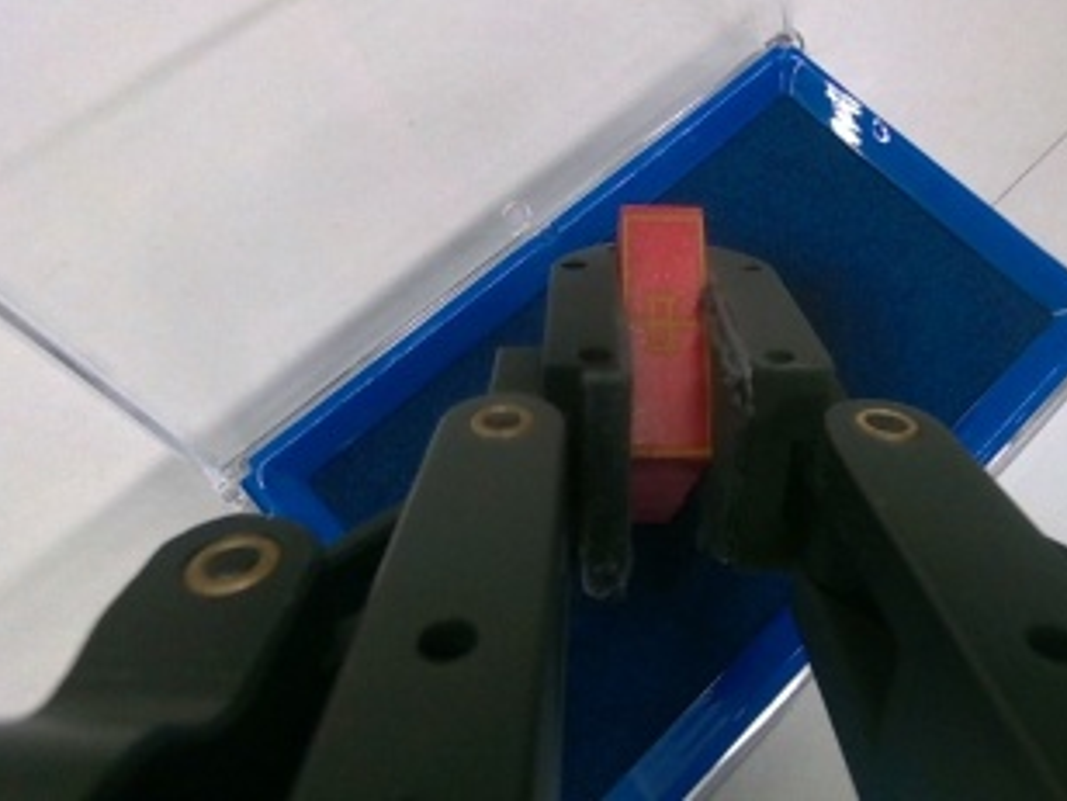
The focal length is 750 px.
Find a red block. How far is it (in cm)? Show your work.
Location: (659, 230)
Opposite edges: (661, 205), (671, 517)
Size in the image = sqrt((671 - 661)**2 + (517 - 205)**2) = 312 px
True size ~ 4.7 cm
Depth = focal length * true size / size in the image = 750 * 4.7 / 312 = 11.3 cm
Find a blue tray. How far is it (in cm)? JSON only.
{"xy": [957, 324], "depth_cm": 13.3}
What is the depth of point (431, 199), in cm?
15.6
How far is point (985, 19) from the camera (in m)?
0.18
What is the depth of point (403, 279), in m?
0.15
